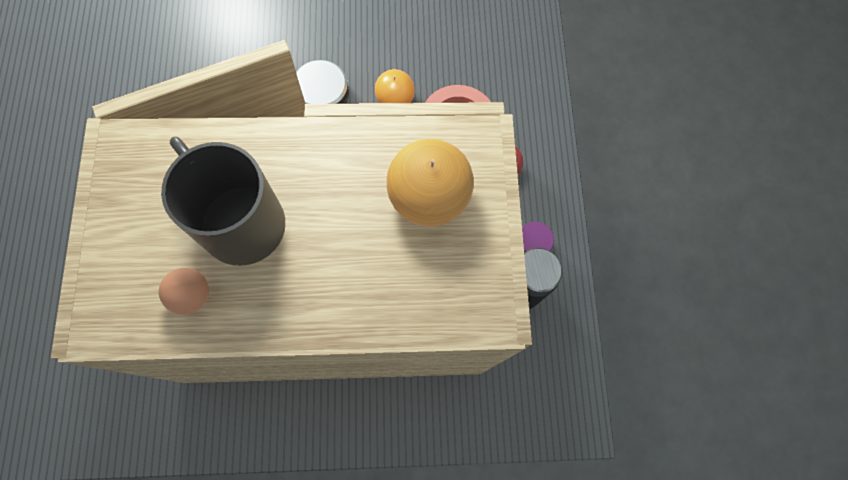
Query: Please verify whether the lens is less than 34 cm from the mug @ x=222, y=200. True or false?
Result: false
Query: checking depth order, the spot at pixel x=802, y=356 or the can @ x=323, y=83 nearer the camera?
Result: can @ x=323, y=83
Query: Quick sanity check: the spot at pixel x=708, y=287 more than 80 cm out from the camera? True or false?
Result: true
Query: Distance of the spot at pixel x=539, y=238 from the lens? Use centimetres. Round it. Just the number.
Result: 83
